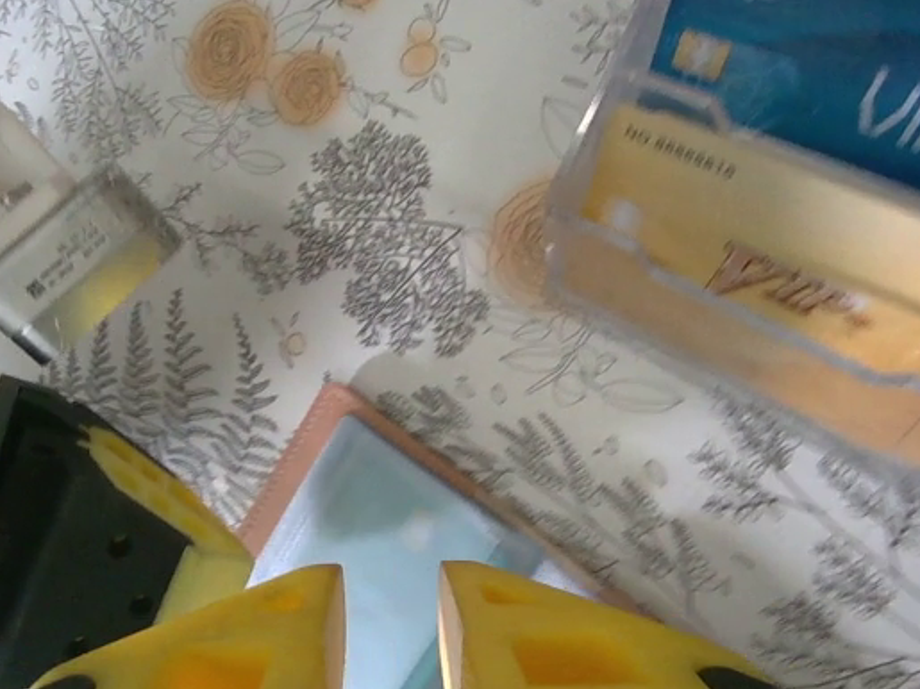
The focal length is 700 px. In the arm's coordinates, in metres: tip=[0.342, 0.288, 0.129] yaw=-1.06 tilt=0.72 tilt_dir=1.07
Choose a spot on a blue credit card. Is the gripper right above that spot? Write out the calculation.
Blue credit card: at (817, 36)
Where the gripper would land: (561, 513)
Offset right in the picture ≈ 0.066 m
Offset up in the picture ≈ 0.098 m
Picture right, in the arm's axes = (cos(yaw), sin(yaw)) = (cos(-1.06), sin(-1.06)) = (0.489, -0.872)
Picture up, in the arm's axes = (-sin(yaw), cos(yaw)) = (0.872, 0.489)
Move = offset right * picture right + offset up * picture up = 0.066 * (0.489, -0.872) + 0.098 * (0.872, 0.489) = (0.118, -0.010) m
Goal = tip + move = (0.342, 0.288) + (0.118, -0.010) = (0.460, 0.278) m
Distance to move = sqrt(0.118^2 + (-0.010)^2) = 0.118 m
Lined up (within 0.02 m)? 0.118 >= 0.02, so no
